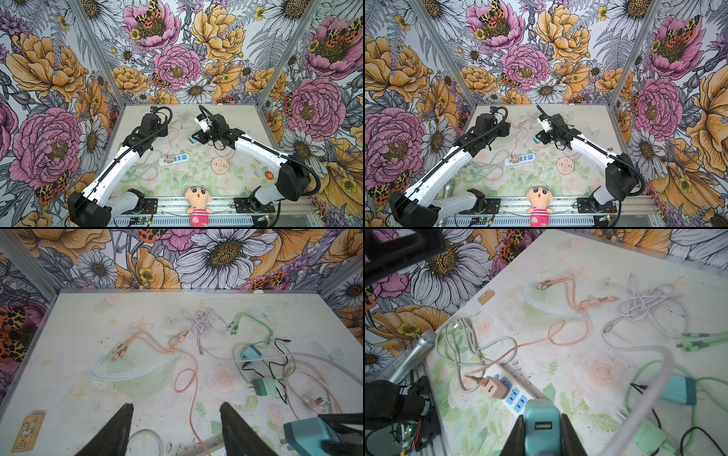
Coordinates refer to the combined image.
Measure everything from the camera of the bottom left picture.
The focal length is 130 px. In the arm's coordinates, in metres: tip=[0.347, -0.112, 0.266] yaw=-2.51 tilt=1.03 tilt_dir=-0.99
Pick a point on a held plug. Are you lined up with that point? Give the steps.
Held plug: pixel (310, 437)
Going straight down, the gripper lands at: (166, 420)
Error right in the picture ≈ 0.164 m
Error up in the picture ≈ -0.022 m
Picture right, in the arm's axes = (cos(yaw), sin(yaw)) = (cos(-2.51), sin(-2.51)) = (-0.807, -0.590)
Picture up, in the arm's axes = (-sin(yaw), cos(yaw)) = (0.590, -0.807)
Move = error right × picture right + error up × picture up = 0.164 × (-0.807, -0.590) + (-0.022) × (0.590, -0.807) = (-0.145, -0.079) m
Target = tip + move = (0.347, -0.112) + (-0.145, -0.079) = (0.202, -0.191) m
Distance to move = √((-0.145)² + (-0.079)²) = 0.165 m
Lined up (within 0.02 m)? 0.165 ≥ 0.02, so no
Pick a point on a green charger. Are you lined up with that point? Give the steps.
Green charger: pixel (263, 386)
Going straight down, the gripper lands at: (166, 420)
Error right in the picture ≈ 0.253 m
Error up in the picture ≈ 0.069 m
Picture right, in the arm's axes = (cos(yaw), sin(yaw)) = (cos(-2.51), sin(-2.51)) = (-0.807, -0.590)
Picture up, in the arm's axes = (-sin(yaw), cos(yaw)) = (0.590, -0.807)
Move = error right × picture right + error up × picture up = 0.253 × (-0.807, -0.590) + 0.069 × (0.590, -0.807) = (-0.163, -0.205) m
Target = tip + move = (0.347, -0.112) + (-0.163, -0.205) = (0.184, -0.317) m
Distance to move = √((-0.163)² + (-0.205)²) = 0.262 m
Lined up (within 0.02 m)? 0.262 ≥ 0.02, so no
